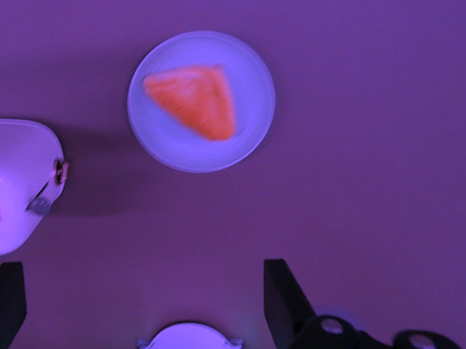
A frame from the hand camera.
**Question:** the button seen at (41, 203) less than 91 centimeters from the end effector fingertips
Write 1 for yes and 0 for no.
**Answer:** 1

